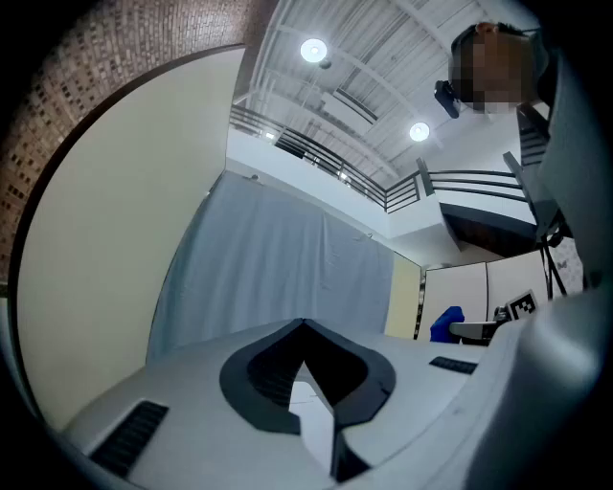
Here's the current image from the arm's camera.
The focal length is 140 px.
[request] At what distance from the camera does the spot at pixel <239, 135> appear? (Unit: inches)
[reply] 61.2 in
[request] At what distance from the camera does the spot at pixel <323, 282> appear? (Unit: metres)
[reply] 1.088 m
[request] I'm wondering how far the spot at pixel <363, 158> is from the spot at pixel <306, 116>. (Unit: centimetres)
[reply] 186.4 cm
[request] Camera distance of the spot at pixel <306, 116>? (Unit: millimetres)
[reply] 2924 mm
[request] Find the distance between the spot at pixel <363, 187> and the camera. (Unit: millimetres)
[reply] 2790 mm
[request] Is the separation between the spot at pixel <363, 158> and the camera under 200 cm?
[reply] no
